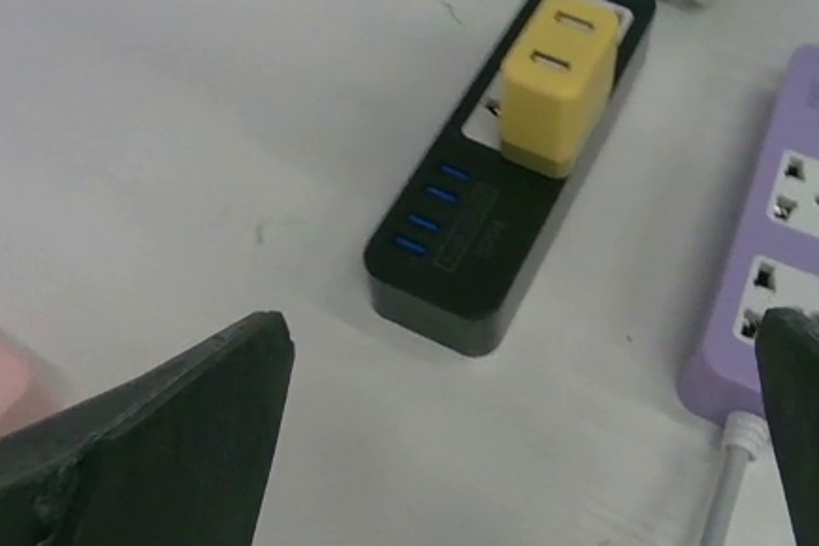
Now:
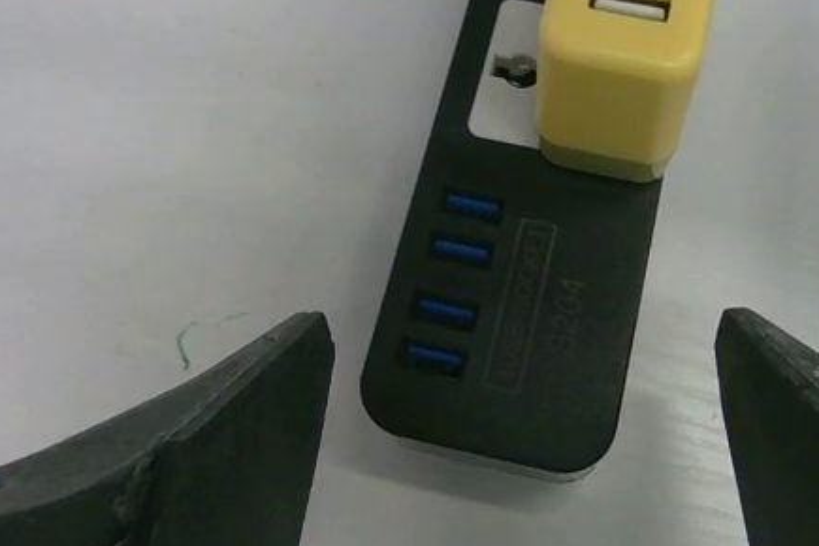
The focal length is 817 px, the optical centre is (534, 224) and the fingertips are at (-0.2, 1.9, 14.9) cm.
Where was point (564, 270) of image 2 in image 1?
[496, 216]
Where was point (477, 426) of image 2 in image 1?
[425, 283]
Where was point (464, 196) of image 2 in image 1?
[450, 167]
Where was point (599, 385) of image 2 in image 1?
[500, 275]
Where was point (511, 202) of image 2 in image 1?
[476, 175]
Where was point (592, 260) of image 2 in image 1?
[513, 214]
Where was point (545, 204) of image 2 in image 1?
[494, 179]
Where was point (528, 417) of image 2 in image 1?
[455, 284]
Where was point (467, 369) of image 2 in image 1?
[426, 254]
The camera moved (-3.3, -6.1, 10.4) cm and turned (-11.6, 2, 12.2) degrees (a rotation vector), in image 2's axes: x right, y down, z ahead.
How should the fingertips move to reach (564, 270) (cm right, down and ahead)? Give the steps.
Match in image 1: (496, 216)
Lens distortion: small
Corrected for the turn = (496, 216) rotated by (11.6, -2, -12.2) degrees = (448, 61)
Shift in y = 61 - 270 = -209 px
Pixels from centre = 61 - 224 = -163 px
Depth = (focal length * move down - pixels from centre * move ahead) / shift = (817 * (-6.1) - (-163) * 10.4) / (-209) = (-4983.7 - (-1695.2)) / (-209) = -3288.5 / (-209) = 15.7 cm
Right of the camera = (x - centre x) * depth / focal length = (564 - 534) * 15.7 / 817 = 0.6 cm
Down from the camera = (y - centre y) * depth / focal length = (270 - 224) * 15.7 / 817 = 0.9 cm
Offset = (right, down, depth) - fingertips = (0.6, 0.9, 15.7) - (-0.2, 1.9, 14.9) = (0.8, -1.0, 0.8) cm
Is that point where the fingertips would close? maybe
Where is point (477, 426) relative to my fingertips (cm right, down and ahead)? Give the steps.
Match in image 1: (425, 283)
Lens distortion: small
Corrected for the turn = (425, 283) rotated by (11.6, -2, -12.2) degrees = (393, 143)
Shift in y = 143 - 426 = -283 px
Pixels from centre = 143 - 224 = -81 px
Depth = (focal length * move down - pixels from centre * move ahead) / shift = (817 * (-6.1) - (-81) * 10.4) / (-283) = (-4983.7 - (-842.4)) / (-283) = -4141.3 / (-283) = 14.6 cm
Right of the camera = (x - centre x) * depth / focal length = (477 - 534) * 14.6 / 817 = -1.0 cm
Down from the camera = (y - centre y) * depth / focal length = (426 - 224) * 14.6 / 817 = 3.6 cm
Offset = (right, down, depth) - fingertips = (-1.0, 3.6, 14.6) - (-0.2, 1.9, 14.9) = (-0.8, 1.7, -0.3) cm
Is that point where the fingertips would close? yes
